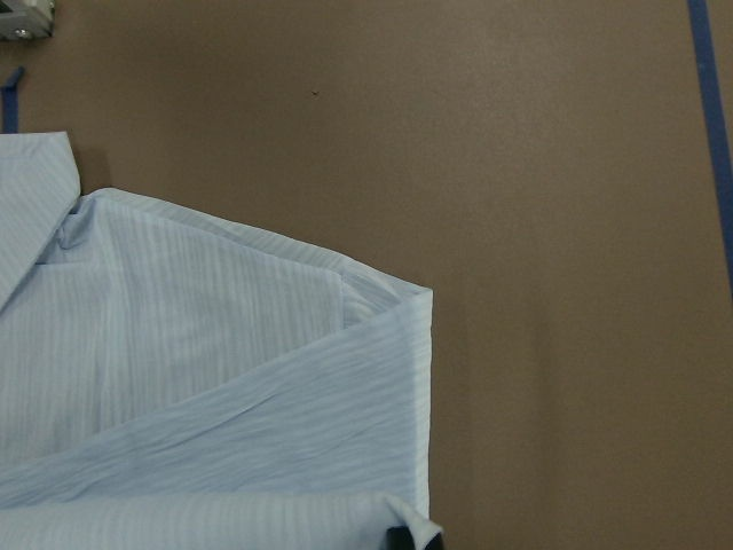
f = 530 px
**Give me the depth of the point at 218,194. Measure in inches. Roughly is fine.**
around 12in

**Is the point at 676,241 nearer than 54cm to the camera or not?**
yes

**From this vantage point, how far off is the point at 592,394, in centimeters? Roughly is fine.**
around 26cm

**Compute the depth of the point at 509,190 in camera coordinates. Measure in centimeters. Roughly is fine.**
around 28cm

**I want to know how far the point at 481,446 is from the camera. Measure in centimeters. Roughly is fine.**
around 26cm

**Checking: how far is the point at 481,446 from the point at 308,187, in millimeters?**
around 163mm

